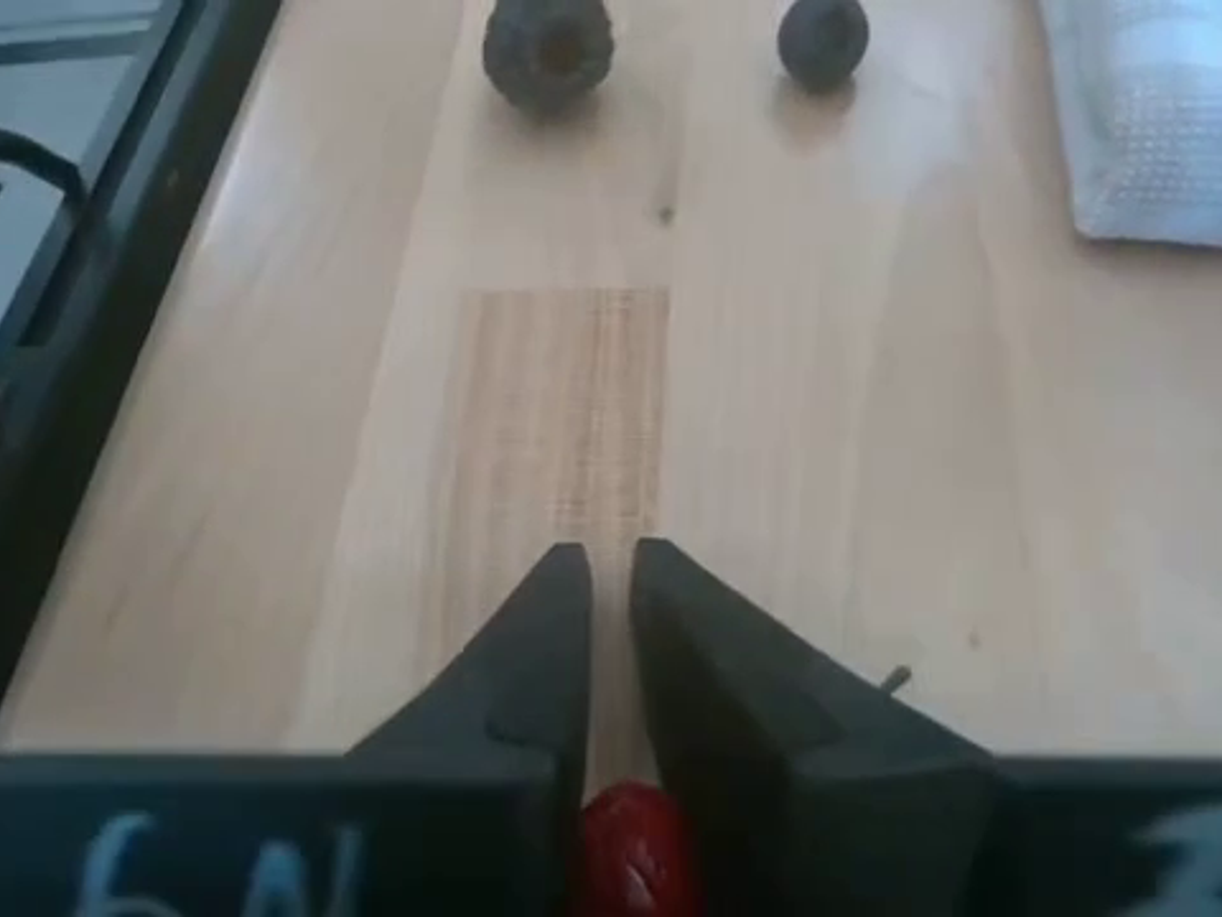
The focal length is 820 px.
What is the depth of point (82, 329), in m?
0.126
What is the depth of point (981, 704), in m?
0.096
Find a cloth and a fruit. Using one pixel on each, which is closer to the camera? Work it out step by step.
Cloth: at (1202, 85), depth ≈ 10.6 cm
Fruit: at (836, 39), depth ≈ 13.6 cm
Compare the depths: 10.6 < 13.6
Answer: cloth
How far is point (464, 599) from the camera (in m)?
0.110
